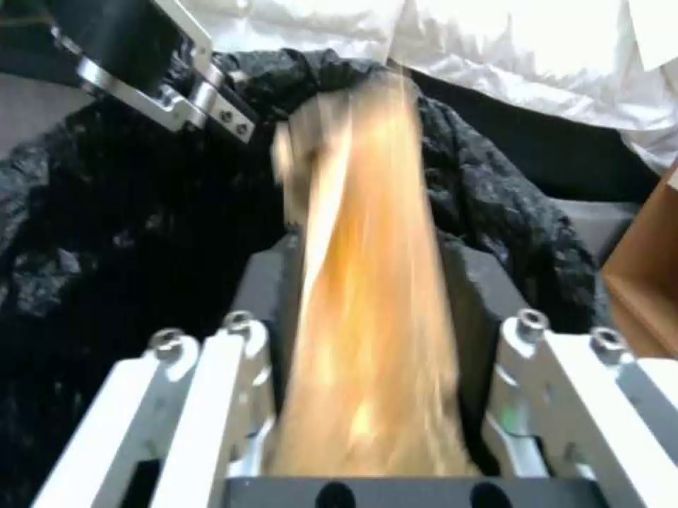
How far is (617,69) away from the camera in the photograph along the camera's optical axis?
2.013ft

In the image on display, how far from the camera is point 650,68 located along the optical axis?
561 millimetres

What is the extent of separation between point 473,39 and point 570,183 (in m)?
0.406

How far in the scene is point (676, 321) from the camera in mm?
822

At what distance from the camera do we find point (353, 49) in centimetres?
49.7

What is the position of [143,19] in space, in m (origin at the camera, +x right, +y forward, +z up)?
(-0.077, 0.135, 0.070)

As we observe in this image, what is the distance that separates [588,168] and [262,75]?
0.831 m

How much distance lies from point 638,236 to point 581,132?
0.985 ft

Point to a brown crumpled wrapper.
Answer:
[367,295]

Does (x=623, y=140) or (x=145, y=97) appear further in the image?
(x=623, y=140)

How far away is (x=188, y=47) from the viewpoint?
156mm

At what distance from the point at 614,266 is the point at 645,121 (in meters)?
0.314

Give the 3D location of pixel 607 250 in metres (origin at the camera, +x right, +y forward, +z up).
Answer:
(0.689, 0.874, 0.008)

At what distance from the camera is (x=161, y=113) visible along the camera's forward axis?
0.159 metres

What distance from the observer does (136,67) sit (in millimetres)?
140

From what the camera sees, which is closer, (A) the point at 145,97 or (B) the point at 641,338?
(A) the point at 145,97

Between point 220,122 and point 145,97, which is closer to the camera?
point 145,97

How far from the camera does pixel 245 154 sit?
20.6 centimetres
